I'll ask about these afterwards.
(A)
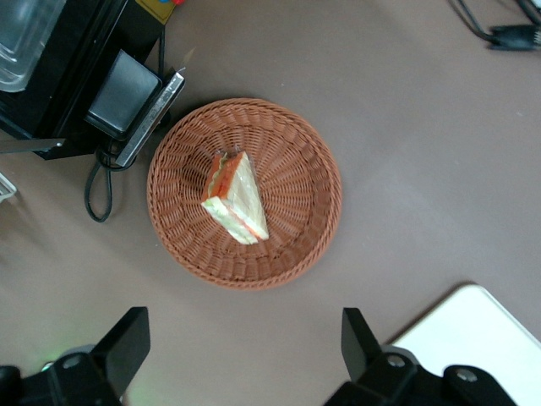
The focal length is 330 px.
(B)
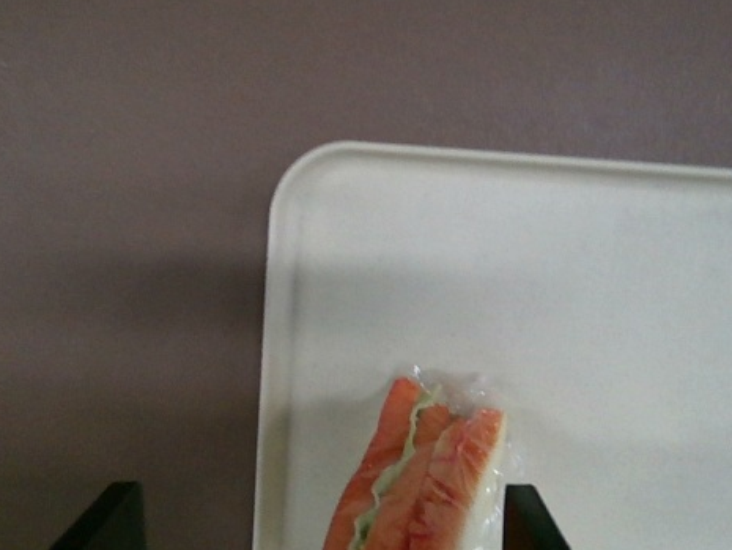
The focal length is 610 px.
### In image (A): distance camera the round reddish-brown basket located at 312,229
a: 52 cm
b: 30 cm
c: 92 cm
a

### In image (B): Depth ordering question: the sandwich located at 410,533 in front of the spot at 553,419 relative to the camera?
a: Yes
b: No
a

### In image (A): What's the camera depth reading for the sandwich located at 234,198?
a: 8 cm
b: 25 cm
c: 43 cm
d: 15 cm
c

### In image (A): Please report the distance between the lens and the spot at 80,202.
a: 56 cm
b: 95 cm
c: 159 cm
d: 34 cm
a

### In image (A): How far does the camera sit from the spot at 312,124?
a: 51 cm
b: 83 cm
a

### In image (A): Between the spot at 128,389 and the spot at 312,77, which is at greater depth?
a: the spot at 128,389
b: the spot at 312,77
a

